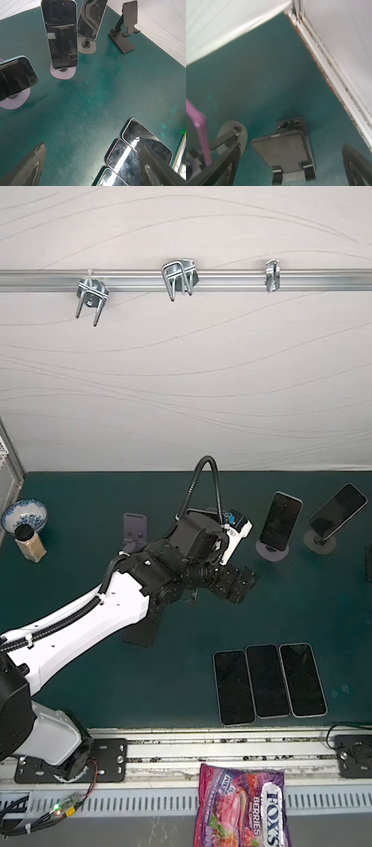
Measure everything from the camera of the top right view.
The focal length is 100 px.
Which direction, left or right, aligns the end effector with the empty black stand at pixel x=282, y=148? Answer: left
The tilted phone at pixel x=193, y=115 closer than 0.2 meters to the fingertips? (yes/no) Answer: yes
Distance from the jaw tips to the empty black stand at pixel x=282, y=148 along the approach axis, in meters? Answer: 0.028 meters
